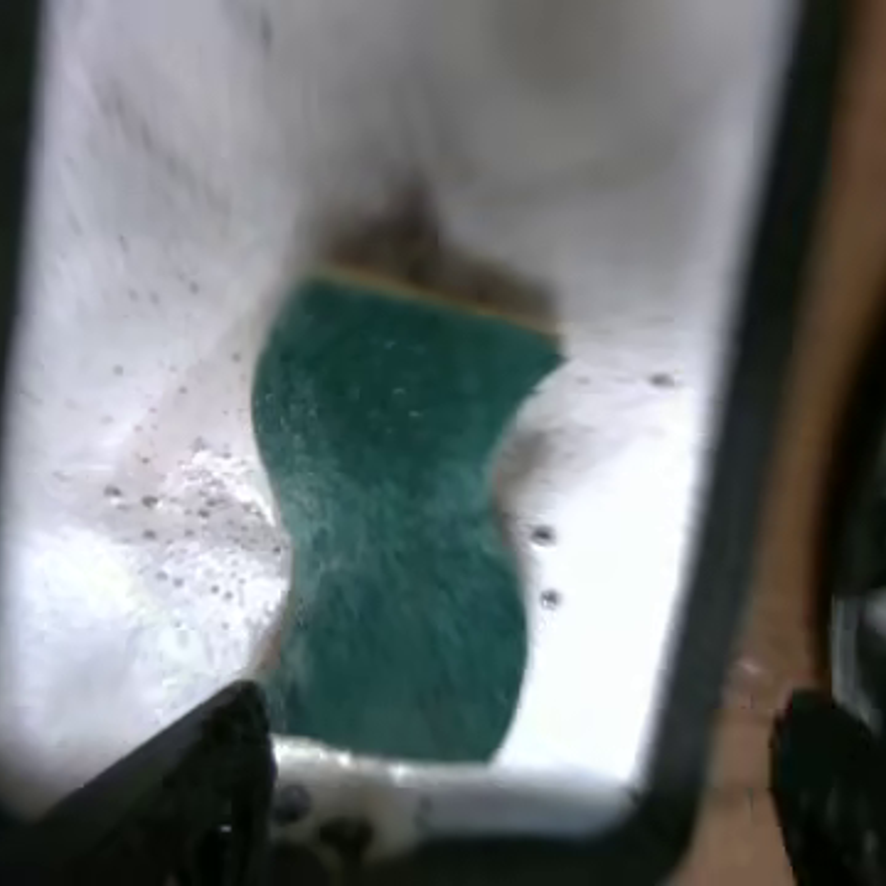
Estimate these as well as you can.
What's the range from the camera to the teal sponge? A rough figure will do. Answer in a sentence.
The camera is 193mm from the teal sponge.
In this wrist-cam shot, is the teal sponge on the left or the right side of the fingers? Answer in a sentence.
I'm going with left.
